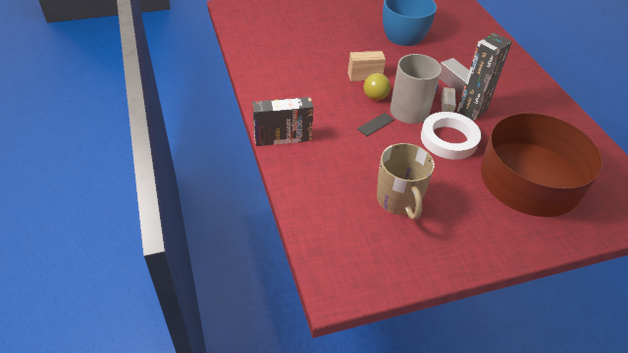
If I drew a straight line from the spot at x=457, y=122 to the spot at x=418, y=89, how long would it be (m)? 0.116
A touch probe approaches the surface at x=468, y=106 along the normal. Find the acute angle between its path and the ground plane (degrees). 0
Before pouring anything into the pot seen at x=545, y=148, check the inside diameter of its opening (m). 0.190
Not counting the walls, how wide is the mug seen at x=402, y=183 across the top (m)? 0.084
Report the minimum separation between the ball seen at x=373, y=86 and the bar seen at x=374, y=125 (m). 0.032
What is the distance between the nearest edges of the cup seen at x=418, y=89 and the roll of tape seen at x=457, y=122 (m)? 0.012
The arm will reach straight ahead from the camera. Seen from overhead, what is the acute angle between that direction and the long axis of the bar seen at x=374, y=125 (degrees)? 46
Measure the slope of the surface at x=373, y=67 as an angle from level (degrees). 90
